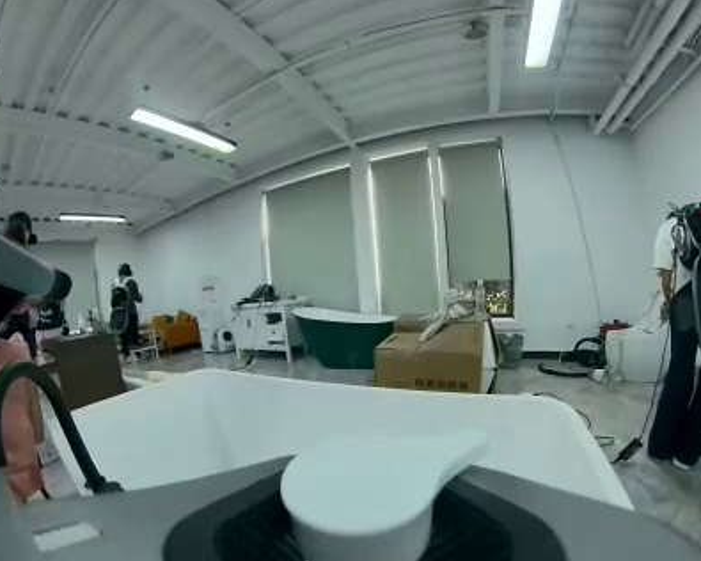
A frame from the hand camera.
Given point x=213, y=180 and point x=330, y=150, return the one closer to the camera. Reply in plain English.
Out of point x=213, y=180 and point x=330, y=150, closest to the camera is point x=330, y=150.
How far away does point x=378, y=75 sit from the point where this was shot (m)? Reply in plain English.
Point x=378, y=75 is at a depth of 2.51m.
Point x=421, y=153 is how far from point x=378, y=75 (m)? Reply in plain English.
The 3D distance between point x=378, y=75 and point x=421, y=153 comes to 1.15m.
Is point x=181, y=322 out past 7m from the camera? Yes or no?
no
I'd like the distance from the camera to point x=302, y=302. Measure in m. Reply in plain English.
The camera's distance to point x=302, y=302 comes out to 3.88m.
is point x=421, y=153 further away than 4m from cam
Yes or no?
no
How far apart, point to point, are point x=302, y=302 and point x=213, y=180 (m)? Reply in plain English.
The distance separating point x=302, y=302 and point x=213, y=180 is roughly 2.83m.
